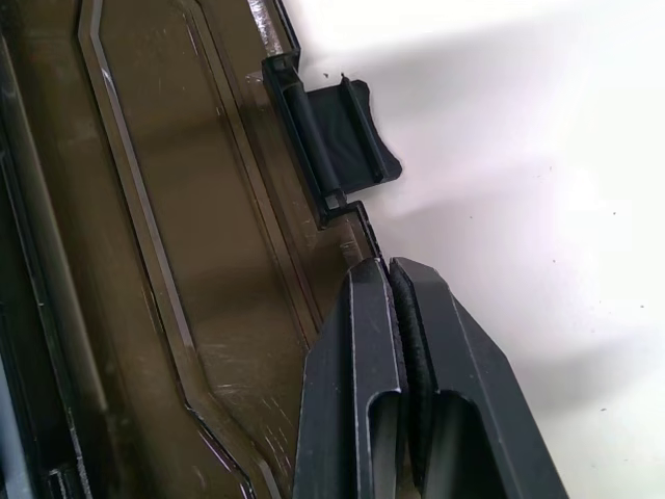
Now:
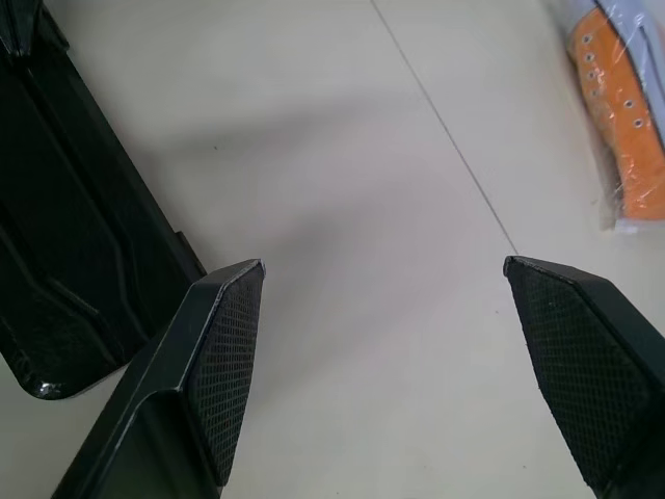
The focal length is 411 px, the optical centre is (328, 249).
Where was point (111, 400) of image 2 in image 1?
on the gripper
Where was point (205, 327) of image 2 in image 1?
on the gripper
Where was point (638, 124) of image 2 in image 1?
out of view
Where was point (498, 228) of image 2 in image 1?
out of view
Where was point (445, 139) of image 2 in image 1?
out of view
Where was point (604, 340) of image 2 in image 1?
on the gripper
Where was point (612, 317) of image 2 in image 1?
on the gripper
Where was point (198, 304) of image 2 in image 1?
on the gripper
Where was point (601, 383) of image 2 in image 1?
on the gripper
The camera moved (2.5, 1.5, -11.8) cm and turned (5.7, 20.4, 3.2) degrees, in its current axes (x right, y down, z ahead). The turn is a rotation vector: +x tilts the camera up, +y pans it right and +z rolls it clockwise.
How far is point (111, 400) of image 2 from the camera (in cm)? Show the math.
In image 1: it moves with the camera, so can't triangulate
Depth by eye ≈ 5.7 cm
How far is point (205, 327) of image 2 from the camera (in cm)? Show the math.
In image 1: it moves with the camera, so can't triangulate
Depth by eye ≈ 6.5 cm
